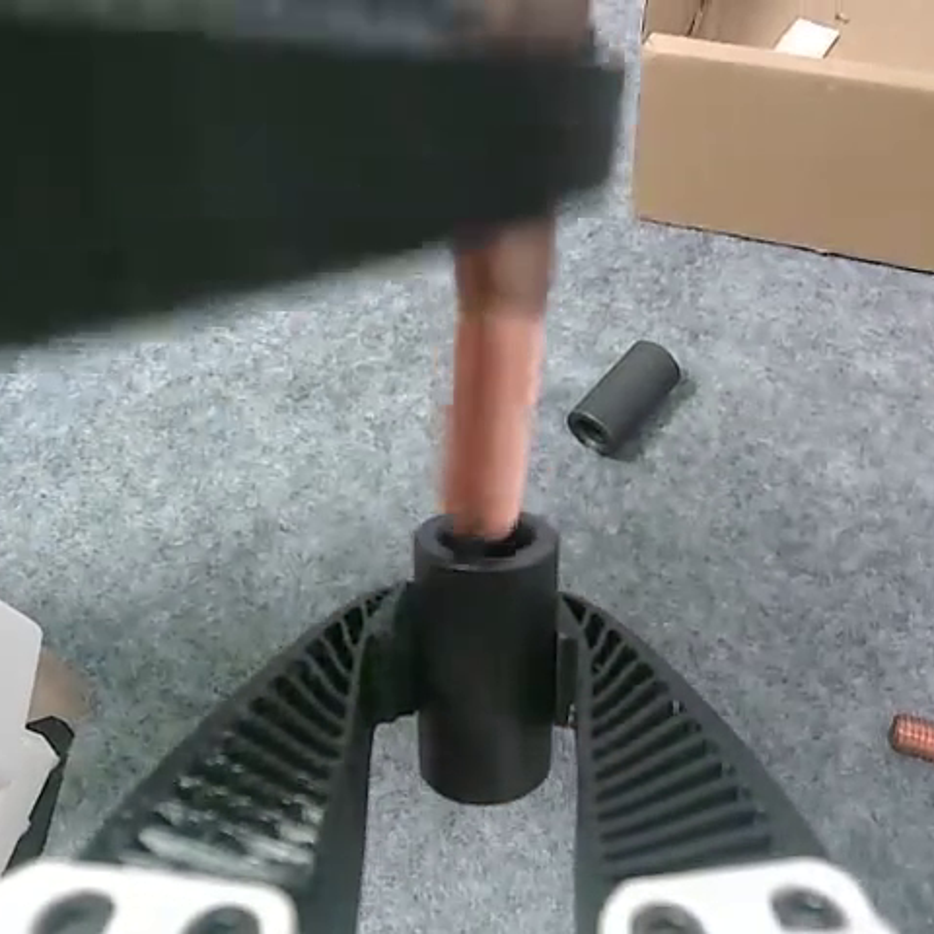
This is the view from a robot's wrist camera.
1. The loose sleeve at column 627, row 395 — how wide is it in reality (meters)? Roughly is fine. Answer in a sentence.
Side to side, the width of the loose sleeve at column 627, row 395 is about 0.02m.
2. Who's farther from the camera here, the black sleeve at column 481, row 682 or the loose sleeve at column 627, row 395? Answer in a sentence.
Between the black sleeve at column 481, row 682 and the loose sleeve at column 627, row 395, the one lying at greater depth is the loose sleeve.
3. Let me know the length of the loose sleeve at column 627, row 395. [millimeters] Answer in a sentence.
The longest measurement of the loose sleeve at column 627, row 395 is around 38mm.
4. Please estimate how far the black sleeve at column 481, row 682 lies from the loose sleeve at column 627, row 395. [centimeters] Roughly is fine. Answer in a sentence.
The segment joining the black sleeve at column 481, row 682 and the loose sleeve at column 627, row 395 has a length of 16cm.
